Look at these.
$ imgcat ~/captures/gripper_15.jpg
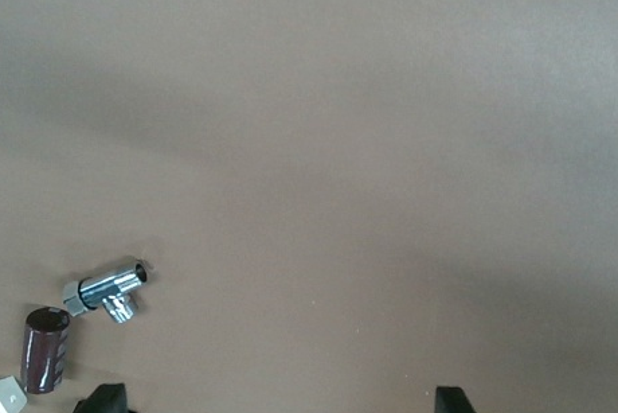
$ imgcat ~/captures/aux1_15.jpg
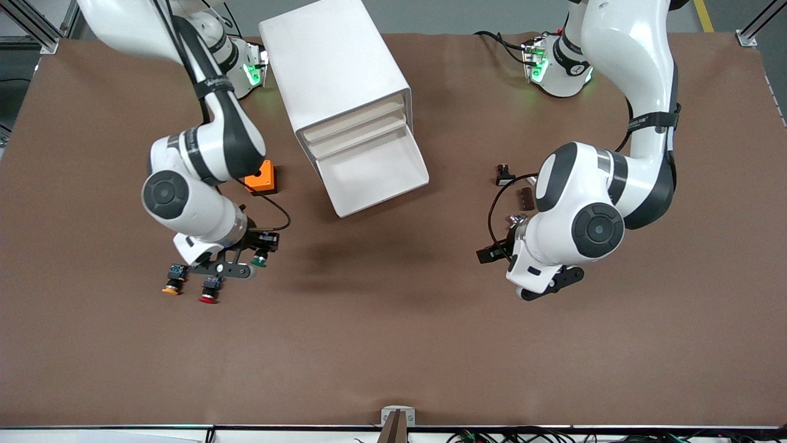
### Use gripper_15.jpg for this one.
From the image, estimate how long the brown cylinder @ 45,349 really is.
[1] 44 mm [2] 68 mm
2

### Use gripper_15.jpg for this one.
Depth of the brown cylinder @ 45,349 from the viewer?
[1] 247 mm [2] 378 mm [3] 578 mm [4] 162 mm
2

